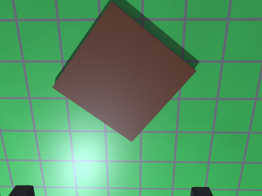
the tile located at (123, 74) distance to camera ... 9 inches
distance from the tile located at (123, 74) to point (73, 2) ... 3 inches
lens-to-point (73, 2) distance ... 9 inches
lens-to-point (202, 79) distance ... 10 inches
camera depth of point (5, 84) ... 10 inches
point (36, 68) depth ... 10 inches
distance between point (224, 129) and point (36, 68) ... 8 inches
